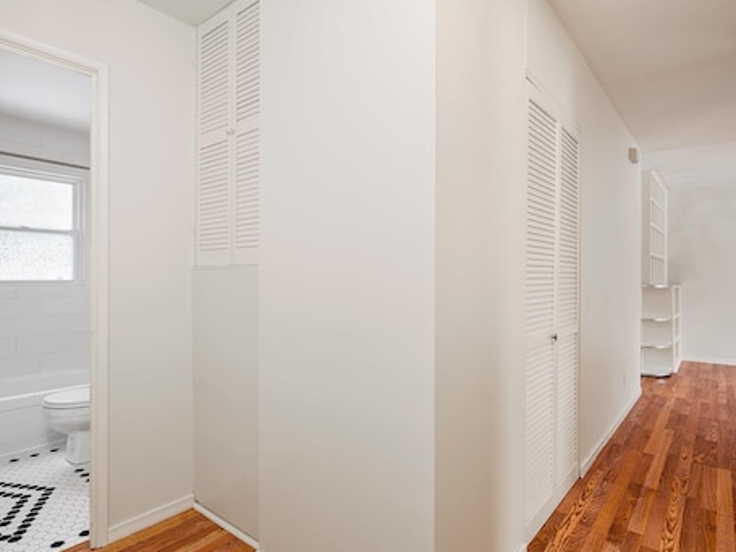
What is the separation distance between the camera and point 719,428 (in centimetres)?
368

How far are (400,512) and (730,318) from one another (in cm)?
705

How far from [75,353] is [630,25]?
4732 millimetres

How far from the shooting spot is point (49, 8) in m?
1.92

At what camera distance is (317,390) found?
1653 mm

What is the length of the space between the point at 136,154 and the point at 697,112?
166 inches

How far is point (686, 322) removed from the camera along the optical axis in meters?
6.72

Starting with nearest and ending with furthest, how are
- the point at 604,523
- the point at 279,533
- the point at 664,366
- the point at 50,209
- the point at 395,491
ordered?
the point at 395,491 → the point at 279,533 → the point at 604,523 → the point at 50,209 → the point at 664,366

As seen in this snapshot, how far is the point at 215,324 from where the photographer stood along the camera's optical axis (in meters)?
2.26

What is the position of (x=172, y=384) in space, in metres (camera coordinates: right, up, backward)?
(-1.03, -0.57, -2.32)

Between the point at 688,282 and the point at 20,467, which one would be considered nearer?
the point at 20,467

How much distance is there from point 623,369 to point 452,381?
313cm

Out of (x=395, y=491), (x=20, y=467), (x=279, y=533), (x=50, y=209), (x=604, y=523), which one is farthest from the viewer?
(x=50, y=209)

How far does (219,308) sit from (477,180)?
4.60 ft

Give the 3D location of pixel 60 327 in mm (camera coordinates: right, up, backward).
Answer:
(-2694, -456, -3863)

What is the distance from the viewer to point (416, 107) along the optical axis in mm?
1388

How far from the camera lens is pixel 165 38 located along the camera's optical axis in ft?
7.65

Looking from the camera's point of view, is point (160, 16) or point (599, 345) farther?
point (599, 345)

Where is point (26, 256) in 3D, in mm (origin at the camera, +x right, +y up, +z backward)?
(-2889, 161, -3737)

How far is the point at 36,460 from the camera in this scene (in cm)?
300

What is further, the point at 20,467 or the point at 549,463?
the point at 20,467

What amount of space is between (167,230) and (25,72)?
5.25ft

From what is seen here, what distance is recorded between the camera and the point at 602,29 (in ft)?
8.27
